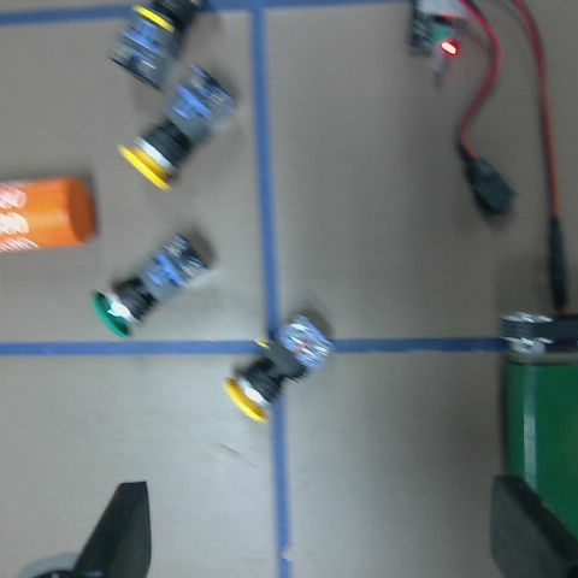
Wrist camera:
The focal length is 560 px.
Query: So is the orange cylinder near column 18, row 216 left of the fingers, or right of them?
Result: left
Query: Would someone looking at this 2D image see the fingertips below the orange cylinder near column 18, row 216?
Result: yes
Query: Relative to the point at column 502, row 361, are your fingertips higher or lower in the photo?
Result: lower
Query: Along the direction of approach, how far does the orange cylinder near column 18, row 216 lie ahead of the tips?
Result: 22.9 centimetres
